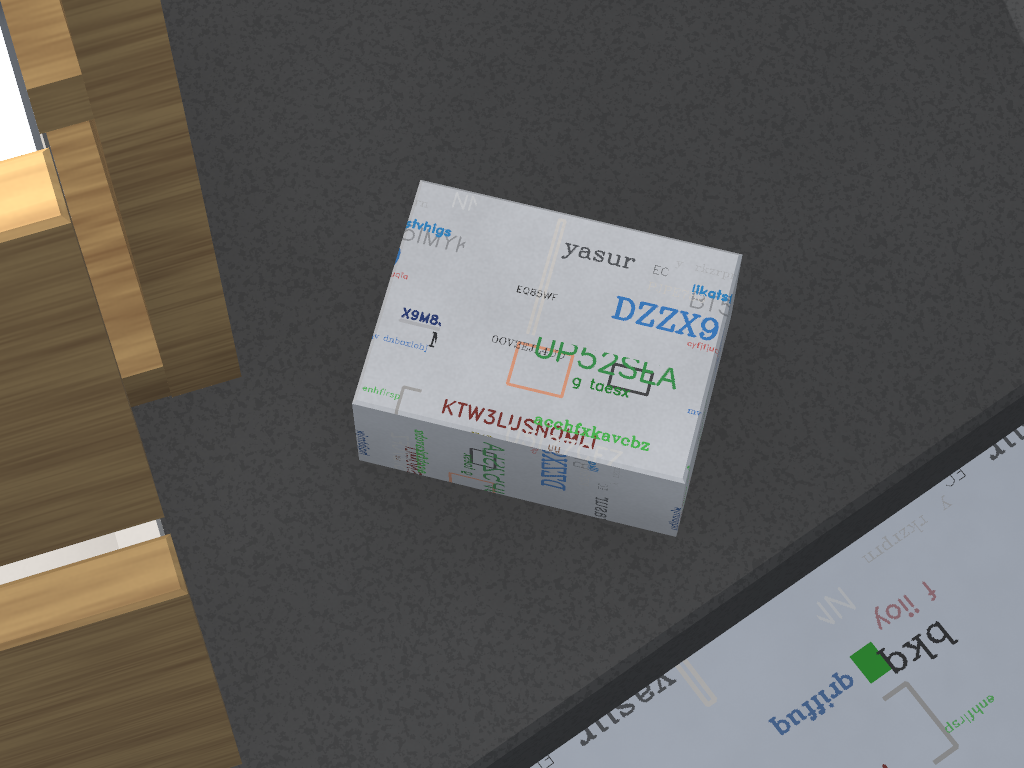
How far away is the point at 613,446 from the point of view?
0.605 meters

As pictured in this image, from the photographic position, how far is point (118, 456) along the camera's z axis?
44.3 centimetres

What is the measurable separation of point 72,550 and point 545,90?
0.548ft

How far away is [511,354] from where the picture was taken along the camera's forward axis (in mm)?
613

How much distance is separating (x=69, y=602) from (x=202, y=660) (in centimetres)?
4.3

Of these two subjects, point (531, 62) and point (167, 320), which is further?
point (531, 62)

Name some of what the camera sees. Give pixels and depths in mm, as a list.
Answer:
- box (545, 357): 613 mm

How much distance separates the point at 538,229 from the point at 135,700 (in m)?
0.155

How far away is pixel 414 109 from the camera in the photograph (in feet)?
2.224

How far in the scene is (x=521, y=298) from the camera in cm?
61.9

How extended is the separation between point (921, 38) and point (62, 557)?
24.9 centimetres

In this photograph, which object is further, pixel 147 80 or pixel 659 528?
pixel 659 528

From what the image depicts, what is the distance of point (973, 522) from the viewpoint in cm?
158.4

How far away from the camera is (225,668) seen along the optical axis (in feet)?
2.037

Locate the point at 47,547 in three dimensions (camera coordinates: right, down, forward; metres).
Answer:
(-0.079, 0.028, 0.468)

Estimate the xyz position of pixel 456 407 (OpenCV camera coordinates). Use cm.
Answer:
(-1.2, 0.5, 60.8)

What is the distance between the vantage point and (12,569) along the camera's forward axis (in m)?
0.609

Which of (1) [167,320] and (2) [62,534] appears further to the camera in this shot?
(1) [167,320]
